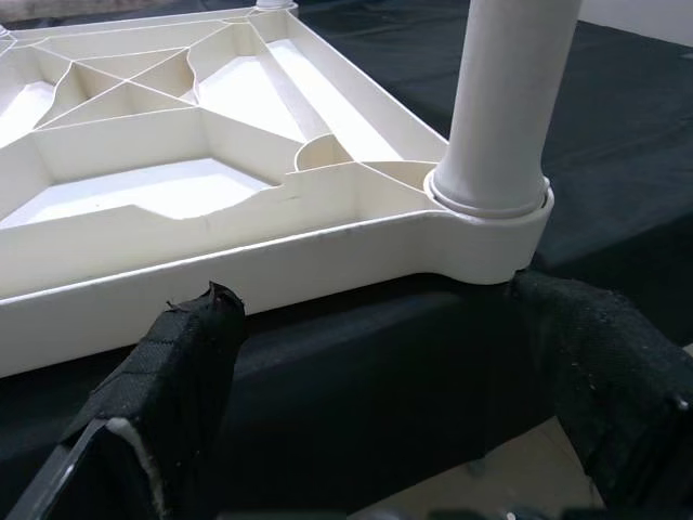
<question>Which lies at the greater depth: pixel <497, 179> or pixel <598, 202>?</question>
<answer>Pixel <598, 202></answer>
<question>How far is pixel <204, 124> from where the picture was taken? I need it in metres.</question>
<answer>0.270 m</answer>
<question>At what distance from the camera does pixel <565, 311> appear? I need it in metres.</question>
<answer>0.083 m</answer>
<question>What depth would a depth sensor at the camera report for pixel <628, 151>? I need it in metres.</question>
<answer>0.282 m</answer>
